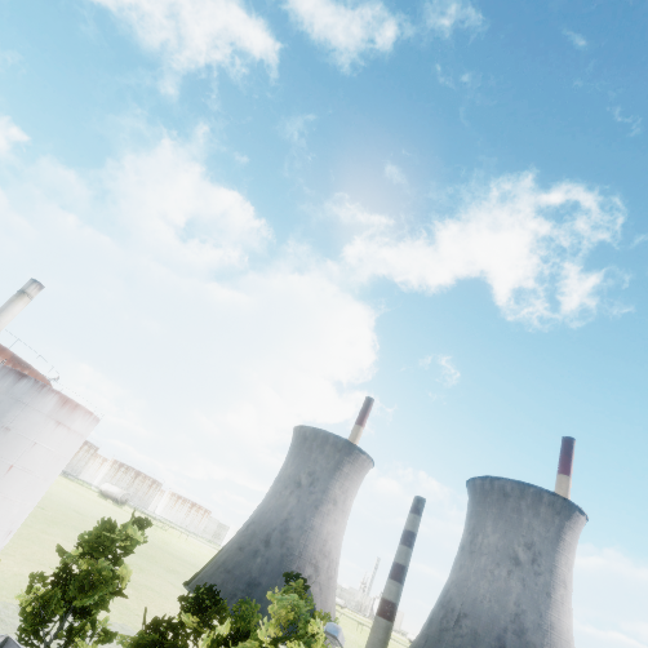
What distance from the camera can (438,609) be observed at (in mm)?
77195

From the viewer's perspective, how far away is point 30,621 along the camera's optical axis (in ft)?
66.4

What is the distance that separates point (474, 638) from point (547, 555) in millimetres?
20598

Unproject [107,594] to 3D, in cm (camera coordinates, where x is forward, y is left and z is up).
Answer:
(2180, 1134, -1435)

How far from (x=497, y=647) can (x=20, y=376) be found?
8125 cm

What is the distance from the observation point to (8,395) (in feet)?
154

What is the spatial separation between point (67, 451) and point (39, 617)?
113ft

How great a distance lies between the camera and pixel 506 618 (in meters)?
68.6

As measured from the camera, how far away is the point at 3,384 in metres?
47.6

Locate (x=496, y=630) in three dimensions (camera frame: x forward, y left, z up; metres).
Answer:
(67.63, -29.51, -52.38)

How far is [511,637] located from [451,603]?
1164 centimetres

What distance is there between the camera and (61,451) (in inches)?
1943

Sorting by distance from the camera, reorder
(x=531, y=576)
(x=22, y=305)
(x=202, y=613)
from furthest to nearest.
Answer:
(x=531, y=576)
(x=22, y=305)
(x=202, y=613)

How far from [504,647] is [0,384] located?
8300 centimetres

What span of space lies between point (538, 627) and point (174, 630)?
7460 cm

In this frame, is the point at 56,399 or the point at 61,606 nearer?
the point at 61,606

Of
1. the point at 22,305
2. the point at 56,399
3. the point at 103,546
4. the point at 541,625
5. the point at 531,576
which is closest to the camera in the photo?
the point at 103,546

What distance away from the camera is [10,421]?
151ft

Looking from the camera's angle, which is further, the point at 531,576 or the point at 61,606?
the point at 531,576

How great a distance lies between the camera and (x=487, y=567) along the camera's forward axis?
75.8 metres

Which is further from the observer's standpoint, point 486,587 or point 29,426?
point 486,587

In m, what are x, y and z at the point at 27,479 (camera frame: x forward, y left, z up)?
(46.33, 32.54, -17.34)

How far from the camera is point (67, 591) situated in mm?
21097
